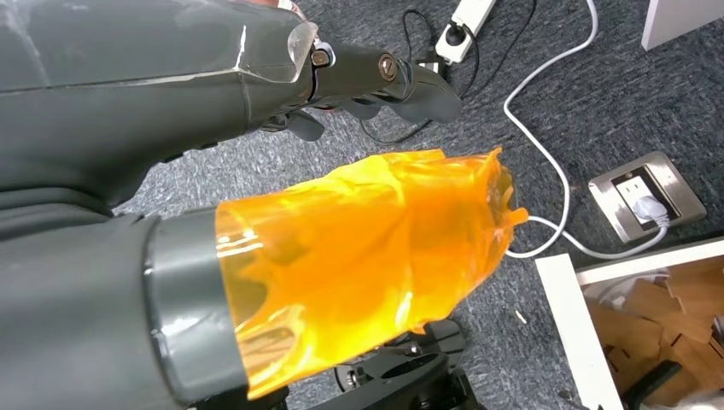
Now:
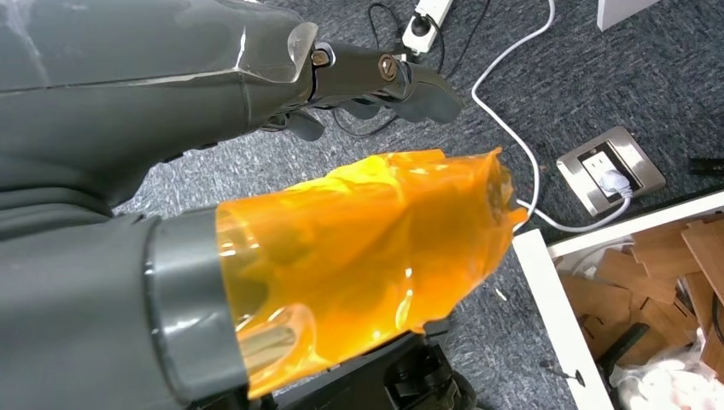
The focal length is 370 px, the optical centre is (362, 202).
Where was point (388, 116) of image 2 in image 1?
[415, 126]
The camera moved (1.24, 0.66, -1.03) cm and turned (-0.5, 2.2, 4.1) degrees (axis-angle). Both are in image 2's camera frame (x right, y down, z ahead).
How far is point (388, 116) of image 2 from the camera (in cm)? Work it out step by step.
Match in image 1: (415, 126)
Lens distortion: small
Without the rotation = (415, 126) rotated by (0.5, -2.2, -4.1) degrees = (395, 120)
Disparity in x = 395 - 388 = 7 px, too small to triangulate
Estimated depth ≈ 64.0 cm
